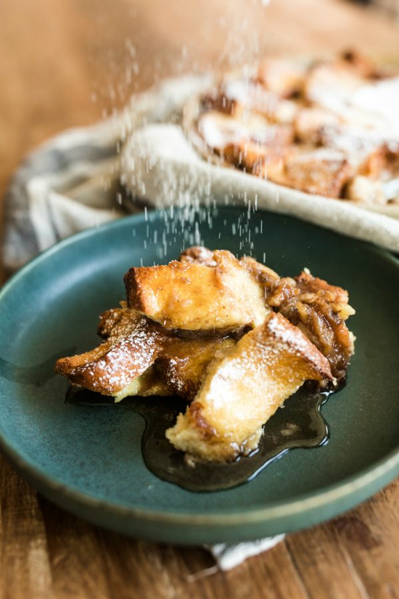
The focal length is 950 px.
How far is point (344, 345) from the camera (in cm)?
46.7
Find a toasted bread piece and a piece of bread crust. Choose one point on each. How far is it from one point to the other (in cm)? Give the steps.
Toasted bread piece: at (164, 360), depth ≈ 45.2 cm
Piece of bread crust: at (247, 390), depth ≈ 43.3 cm
Gap across the image ≈ 4.1 cm
Depth gap = 45.2 - 43.3 = 1.9 cm
Distance = √(gap across the image² + depth gap²) = √(4.1² + 1.9²) = 4.5 cm
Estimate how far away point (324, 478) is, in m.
0.418
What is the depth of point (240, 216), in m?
0.577
